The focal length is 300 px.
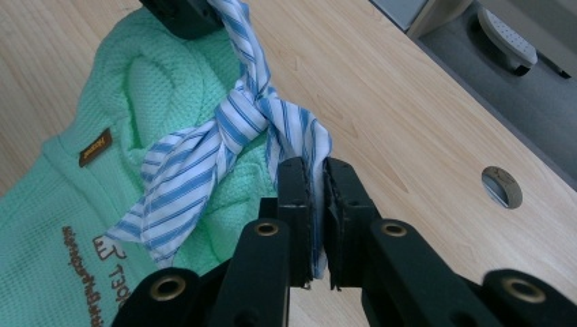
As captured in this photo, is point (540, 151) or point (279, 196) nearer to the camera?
point (279, 196)

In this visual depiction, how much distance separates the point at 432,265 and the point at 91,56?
0.316m

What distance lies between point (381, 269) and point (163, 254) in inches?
3.05

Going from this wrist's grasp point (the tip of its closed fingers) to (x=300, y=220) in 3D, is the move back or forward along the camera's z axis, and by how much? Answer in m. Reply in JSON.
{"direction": "back", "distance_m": 0.038}

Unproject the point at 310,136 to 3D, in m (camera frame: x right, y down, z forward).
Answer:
(0.007, -0.008, 0.092)

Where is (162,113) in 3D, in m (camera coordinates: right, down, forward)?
(-0.053, -0.022, 0.126)

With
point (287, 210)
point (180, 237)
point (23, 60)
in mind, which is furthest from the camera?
point (23, 60)

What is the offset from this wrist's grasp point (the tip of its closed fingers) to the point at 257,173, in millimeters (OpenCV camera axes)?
(-20, -5, -5)

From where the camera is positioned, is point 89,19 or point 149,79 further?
point 89,19

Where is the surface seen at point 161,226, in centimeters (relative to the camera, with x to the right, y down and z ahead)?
(-4.6, 2.3, 10.6)

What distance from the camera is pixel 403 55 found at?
376 mm

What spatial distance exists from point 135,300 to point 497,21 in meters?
1.854

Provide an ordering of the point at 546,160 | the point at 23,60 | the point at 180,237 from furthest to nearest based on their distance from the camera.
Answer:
the point at 546,160
the point at 23,60
the point at 180,237

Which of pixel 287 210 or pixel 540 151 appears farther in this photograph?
pixel 540 151

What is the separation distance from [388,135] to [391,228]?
0.252 m

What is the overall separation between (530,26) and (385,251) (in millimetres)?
1321

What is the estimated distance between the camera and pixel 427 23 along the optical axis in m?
1.312

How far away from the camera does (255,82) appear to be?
10.5 centimetres

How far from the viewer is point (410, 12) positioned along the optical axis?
4.055ft

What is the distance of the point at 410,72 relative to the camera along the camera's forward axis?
363 mm

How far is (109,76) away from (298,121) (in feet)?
0.322

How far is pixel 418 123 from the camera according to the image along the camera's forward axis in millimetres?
325

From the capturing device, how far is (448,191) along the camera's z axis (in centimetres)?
29.1

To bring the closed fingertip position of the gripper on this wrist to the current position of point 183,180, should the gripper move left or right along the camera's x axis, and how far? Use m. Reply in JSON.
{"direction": "left", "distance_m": 0.046}

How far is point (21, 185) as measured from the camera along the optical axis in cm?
20.2

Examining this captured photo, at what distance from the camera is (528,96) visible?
1.332 m

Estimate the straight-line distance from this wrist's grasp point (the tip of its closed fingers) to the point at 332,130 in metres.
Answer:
0.188
